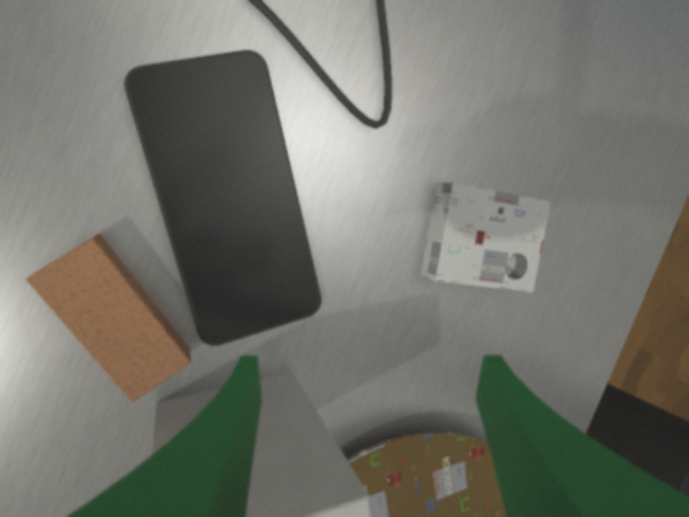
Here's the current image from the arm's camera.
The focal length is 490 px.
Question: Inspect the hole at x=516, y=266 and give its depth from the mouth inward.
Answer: 1.4 cm

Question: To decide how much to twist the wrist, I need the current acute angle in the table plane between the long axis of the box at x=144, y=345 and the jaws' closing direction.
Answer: 58 deg

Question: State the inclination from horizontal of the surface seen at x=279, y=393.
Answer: 90 deg

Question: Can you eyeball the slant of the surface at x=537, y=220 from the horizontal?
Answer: 0 deg

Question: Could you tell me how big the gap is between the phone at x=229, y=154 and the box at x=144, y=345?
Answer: 0.9 cm

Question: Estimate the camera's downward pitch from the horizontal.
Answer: 69 deg

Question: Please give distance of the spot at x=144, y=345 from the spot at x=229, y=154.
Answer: 11.4 cm

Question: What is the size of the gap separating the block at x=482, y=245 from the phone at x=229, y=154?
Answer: 7.3 cm

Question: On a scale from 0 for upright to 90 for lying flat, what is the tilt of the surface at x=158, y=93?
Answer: 90 deg

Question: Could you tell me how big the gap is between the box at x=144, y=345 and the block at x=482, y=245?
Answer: 15.7 cm

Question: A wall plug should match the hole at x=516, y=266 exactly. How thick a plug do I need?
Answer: 1.9 cm

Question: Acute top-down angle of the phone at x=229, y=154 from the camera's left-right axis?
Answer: 77 deg

